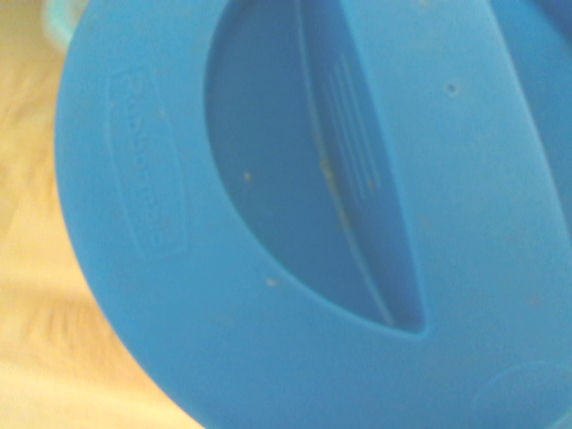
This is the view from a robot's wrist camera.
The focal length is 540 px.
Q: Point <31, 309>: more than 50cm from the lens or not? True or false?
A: false
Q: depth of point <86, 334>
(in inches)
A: The depth is 14.3in.
